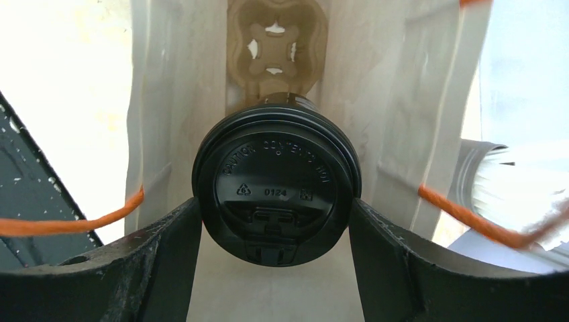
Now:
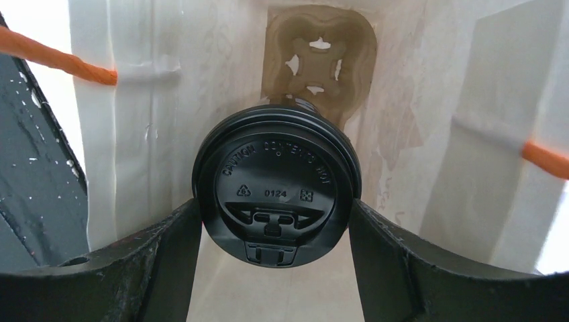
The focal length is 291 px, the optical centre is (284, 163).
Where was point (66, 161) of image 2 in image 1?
[47, 178]
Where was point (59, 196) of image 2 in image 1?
[45, 211]
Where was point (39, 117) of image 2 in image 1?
[19, 141]
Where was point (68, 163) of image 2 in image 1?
[50, 180]
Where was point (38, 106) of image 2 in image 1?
[17, 131]
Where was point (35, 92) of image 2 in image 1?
[14, 120]
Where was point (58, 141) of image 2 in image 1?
[38, 161]
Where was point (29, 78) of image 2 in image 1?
[7, 108]
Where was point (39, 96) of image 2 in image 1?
[18, 123]
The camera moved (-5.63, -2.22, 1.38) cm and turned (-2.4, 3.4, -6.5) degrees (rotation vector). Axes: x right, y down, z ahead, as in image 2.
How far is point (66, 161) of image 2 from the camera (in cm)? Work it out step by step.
In image 1: (47, 178)
Lens distortion: small
Corrected for the turn = (47, 178) rotated by (2.4, -3.4, 6.5) degrees = (17, 137)
Shift in x = 17 - 66 = -49 px
Pixels from centre = 17 - 284 = -267 px
Depth = (focal length × move right - pixels from centre × move ahead) / shift = (291 × (-5.63) - (-267) × 1.38) / (-49) = (-1638.33 - (-368.46)) / (-49) = -1269.87 / (-49) = 25.9 cm
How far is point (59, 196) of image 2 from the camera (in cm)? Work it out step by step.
In image 1: (45, 211)
Lens distortion: small
Corrected for the turn = (45, 211) rotated by (2.4, -3.4, 6.5) degrees = (12, 171)
Shift in x = 12 - 59 = -47 px
Pixels from centre = 12 - 284 = -272 px
Depth = (focal length × move right - pixels from centre × move ahead) / shift = (291 × (-5.63) - (-272) × 1.38) / (-47) = (-1638.33 - (-375.36)) / (-47) = -1262.97 / (-47) = 26.9 cm
